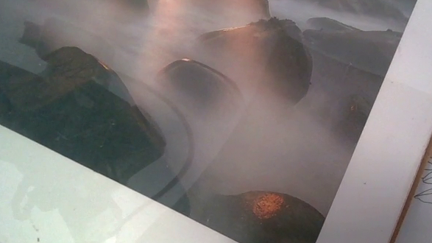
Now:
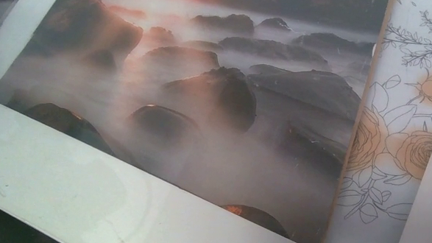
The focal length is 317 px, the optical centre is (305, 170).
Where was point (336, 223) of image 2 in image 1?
[426, 226]
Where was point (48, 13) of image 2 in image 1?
out of view
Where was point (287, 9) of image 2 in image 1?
out of view
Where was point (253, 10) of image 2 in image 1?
out of view
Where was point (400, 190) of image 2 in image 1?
out of view
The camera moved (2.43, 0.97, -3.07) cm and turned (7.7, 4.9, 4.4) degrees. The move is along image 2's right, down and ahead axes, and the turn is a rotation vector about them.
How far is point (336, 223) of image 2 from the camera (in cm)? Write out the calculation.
Same point in image 1: (426, 226)
Lens distortion: small
With the camera's turn undone = (426, 226) rotated by (-7.7, -4.9, -4.4) degrees = (405, 260)
Parallax in x = 405 - 336 = 69 px
Pixels from centre = 405 - 305 = 100 px
Depth = (focal length × move right - pixels from centre × move ahead) / parallax = (317 × 2.43 - 100 × (-3.07)) / 69 = (770.31 - (-307)) / 69 = 1077.31 / 69 = 15.6 cm
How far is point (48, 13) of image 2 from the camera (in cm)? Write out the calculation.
Same point in image 1: out of view, so can't triangulate
Depth ≈ 20.6 cm
